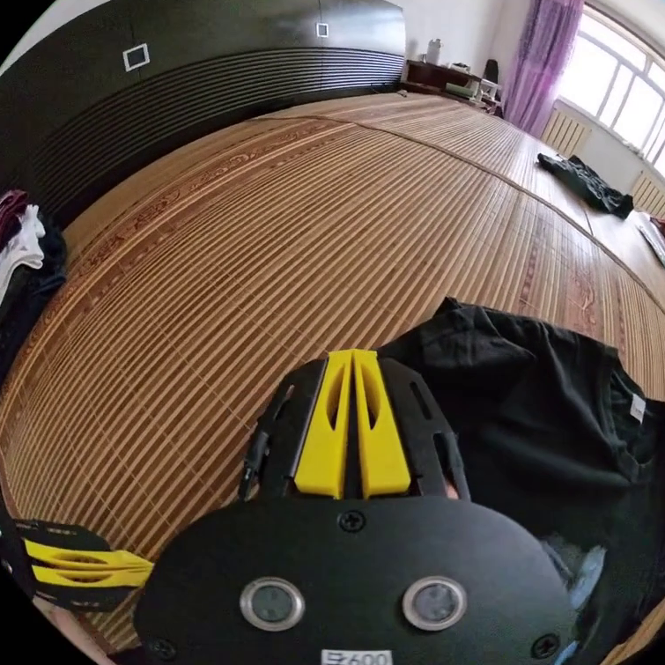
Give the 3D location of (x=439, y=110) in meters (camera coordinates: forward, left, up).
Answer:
(0.816, -0.485, 1.051)

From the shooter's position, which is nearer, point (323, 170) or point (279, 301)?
point (279, 301)

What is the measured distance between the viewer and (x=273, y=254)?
0.318 metres

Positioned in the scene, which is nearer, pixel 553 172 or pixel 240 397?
pixel 240 397

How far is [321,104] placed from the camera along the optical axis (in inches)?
31.54

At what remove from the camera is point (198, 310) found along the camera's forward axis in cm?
28.0

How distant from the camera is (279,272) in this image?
0.305 metres

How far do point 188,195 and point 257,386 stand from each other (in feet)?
1.339

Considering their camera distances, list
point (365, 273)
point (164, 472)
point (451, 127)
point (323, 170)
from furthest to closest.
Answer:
point (451, 127), point (323, 170), point (365, 273), point (164, 472)

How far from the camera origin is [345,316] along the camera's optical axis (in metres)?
0.275

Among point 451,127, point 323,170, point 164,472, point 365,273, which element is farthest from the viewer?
point 451,127

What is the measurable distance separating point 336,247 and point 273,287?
0.332 feet

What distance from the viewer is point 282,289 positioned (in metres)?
0.294

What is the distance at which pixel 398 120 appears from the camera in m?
0.627

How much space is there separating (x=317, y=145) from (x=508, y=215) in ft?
1.466

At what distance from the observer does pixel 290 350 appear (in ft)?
0.848

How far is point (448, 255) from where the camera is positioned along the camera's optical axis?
0.318 meters

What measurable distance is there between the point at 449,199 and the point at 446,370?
13.24 inches

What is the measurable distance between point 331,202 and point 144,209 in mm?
394

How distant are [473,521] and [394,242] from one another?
34.1 cm

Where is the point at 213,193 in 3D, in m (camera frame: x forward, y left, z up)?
(0.396, 0.228, 0.257)

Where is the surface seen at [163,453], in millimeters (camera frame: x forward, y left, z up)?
(208, 177, -124)

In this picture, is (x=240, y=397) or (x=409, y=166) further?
(x=409, y=166)
